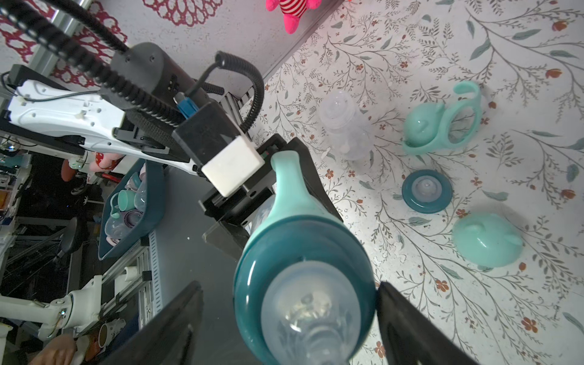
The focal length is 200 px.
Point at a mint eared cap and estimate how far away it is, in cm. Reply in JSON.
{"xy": [487, 240], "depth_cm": 25.1}
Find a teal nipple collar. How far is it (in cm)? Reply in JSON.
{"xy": [303, 253], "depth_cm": 8.0}
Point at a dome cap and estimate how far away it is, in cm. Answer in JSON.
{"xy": [422, 126], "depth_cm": 32.2}
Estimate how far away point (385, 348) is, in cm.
8.5
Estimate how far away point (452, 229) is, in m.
0.309
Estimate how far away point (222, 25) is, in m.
0.548
